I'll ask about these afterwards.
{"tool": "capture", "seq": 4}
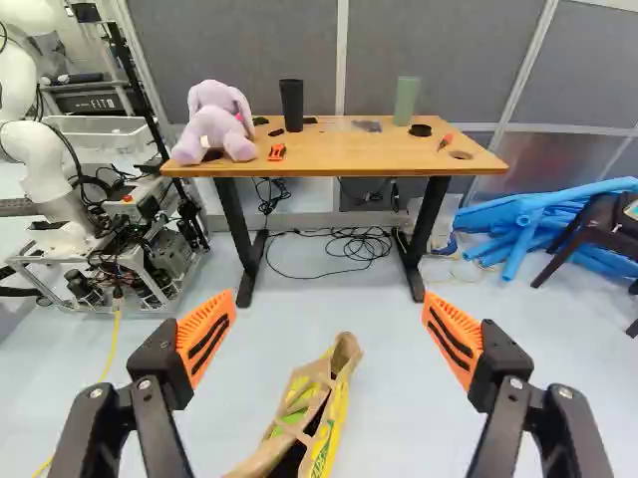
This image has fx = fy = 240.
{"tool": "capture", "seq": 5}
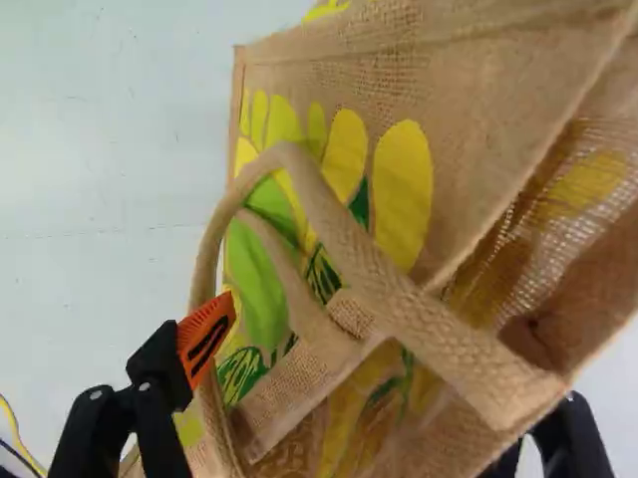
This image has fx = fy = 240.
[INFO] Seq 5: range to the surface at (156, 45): 10 inches
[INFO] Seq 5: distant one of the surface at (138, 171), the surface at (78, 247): the surface at (78, 247)
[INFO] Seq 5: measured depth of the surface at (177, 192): 13 inches
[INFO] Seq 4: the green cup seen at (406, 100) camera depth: 39 inches
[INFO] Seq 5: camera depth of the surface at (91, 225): 14 inches
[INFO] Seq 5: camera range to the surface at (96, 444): 3 inches
